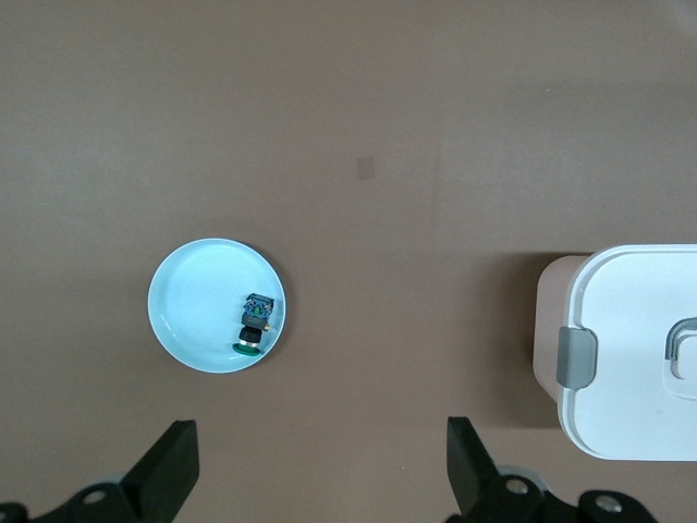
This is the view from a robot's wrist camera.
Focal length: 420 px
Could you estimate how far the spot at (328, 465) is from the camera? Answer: 60.7 cm
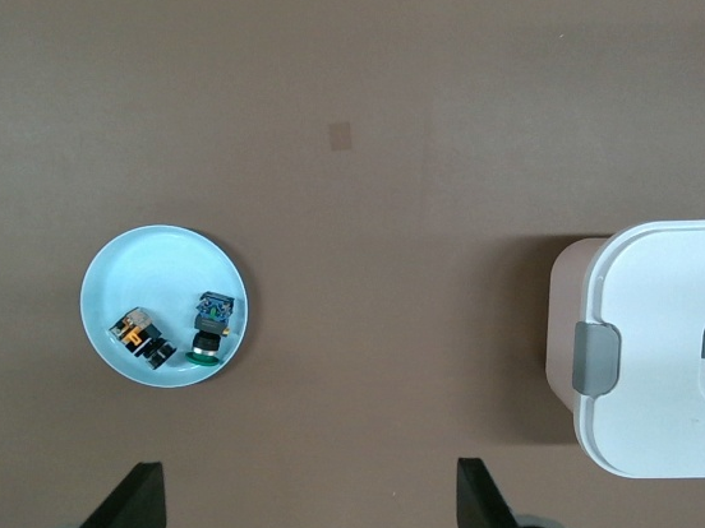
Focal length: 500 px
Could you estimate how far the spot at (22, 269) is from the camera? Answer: 54.9 cm
